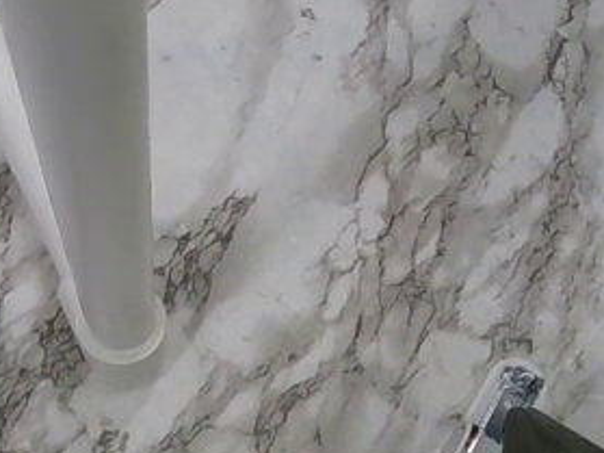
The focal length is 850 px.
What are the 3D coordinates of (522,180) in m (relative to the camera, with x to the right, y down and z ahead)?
(0.107, -0.021, 0.417)

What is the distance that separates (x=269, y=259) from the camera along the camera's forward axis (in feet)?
1.259

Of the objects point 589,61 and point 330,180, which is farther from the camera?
point 589,61

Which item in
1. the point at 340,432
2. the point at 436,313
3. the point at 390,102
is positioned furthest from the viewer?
the point at 390,102

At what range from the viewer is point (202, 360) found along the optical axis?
36.1 centimetres

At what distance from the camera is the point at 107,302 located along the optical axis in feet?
0.858

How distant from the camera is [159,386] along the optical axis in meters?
0.354

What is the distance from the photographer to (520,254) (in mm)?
401

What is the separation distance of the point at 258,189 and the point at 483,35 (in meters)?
0.148

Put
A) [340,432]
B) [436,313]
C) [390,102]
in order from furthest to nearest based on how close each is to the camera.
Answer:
[390,102], [436,313], [340,432]

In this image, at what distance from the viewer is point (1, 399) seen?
1.126ft

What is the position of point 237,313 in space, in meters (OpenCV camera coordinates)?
(-0.029, 0.038, 0.371)

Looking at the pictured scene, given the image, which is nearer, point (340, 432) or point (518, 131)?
point (340, 432)

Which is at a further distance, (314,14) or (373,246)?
(314,14)

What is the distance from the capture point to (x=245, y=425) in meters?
0.352

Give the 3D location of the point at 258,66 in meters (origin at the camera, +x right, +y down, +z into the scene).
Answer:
(-0.021, -0.077, 0.423)

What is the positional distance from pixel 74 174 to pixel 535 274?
0.266m

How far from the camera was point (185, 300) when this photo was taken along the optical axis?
0.370 metres

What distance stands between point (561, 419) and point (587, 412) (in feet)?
0.043

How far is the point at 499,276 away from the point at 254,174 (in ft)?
0.403

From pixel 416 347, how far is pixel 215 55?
17.2 centimetres

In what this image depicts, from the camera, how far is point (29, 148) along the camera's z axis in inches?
14.29

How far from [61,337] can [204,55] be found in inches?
6.08
